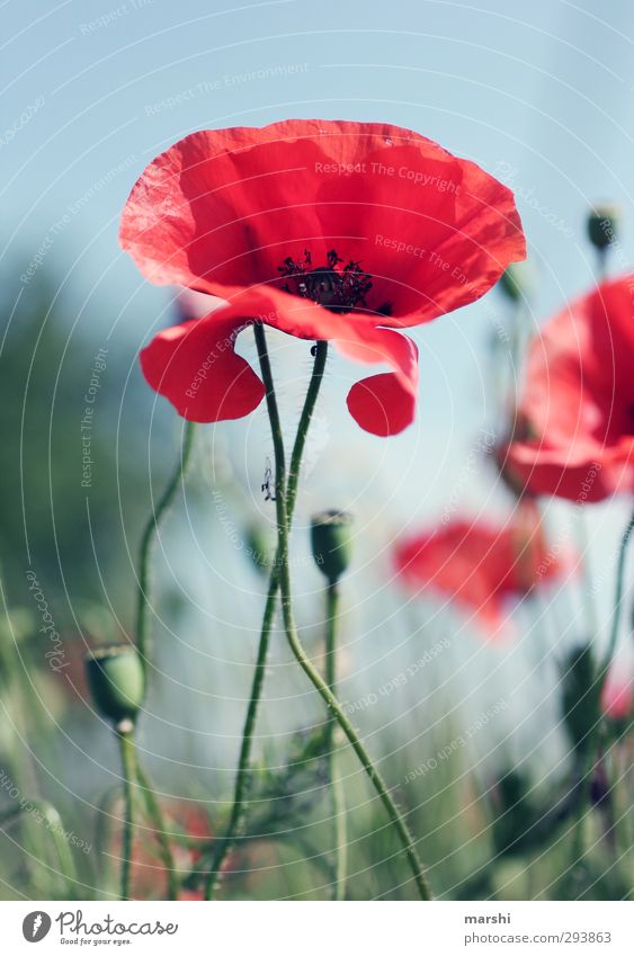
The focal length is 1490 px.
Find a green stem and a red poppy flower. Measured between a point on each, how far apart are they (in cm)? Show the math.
Green stem: at (292, 623), depth ≈ 27.1 cm
Red poppy flower: at (313, 252), depth ≈ 31.0 cm
Offset across the image ≈ 7.4 cm
Depth offset = 31.0 − 27.1 = 3.9 cm
Straight-line distance = √(offset across the image² + depth offset²) = √(7.4² + 3.9²) = 8.4 cm
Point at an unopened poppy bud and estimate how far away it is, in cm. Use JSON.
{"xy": [580, 696], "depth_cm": 32.9}
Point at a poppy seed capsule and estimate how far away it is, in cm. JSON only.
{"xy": [116, 681], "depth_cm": 29.8}
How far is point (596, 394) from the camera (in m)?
0.350
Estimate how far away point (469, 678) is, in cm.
38.7
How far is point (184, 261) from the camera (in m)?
0.294
